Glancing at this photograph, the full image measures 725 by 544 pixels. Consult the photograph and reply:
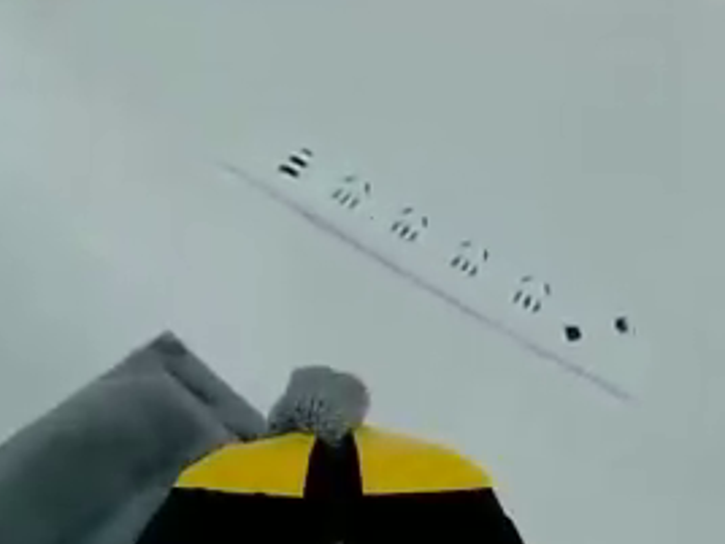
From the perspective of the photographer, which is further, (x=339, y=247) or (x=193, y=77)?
(x=193, y=77)

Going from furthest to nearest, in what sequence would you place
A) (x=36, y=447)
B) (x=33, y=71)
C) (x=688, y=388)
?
(x=33, y=71) → (x=688, y=388) → (x=36, y=447)

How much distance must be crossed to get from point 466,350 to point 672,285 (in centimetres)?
15.1

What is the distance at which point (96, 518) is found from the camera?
237 millimetres

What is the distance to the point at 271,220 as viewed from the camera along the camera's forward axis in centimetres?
34.1

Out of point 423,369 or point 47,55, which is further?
point 47,55

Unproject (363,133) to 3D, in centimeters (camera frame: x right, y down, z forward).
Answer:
(0.1, -9.5, 38.7)

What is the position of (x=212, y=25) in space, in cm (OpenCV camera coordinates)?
(-12.8, -20.9, 44.6)

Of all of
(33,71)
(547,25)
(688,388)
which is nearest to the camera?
(688,388)

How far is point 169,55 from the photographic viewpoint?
421mm

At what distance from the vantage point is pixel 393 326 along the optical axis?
0.31 meters

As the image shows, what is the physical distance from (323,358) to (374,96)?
8.29 inches

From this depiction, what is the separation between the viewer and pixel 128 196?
342 millimetres

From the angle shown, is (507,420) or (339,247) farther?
(339,247)

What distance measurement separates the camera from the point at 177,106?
0.39 meters

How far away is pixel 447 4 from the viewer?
49.0 centimetres

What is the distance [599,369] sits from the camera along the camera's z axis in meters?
0.30

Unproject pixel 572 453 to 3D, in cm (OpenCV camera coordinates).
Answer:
(10.9, 9.7, 27.6)

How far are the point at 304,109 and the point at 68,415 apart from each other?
26.0cm

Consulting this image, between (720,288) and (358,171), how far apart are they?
26.2cm

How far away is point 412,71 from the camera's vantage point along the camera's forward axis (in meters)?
0.43

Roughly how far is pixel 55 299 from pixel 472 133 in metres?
0.30

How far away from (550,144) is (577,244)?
88 mm
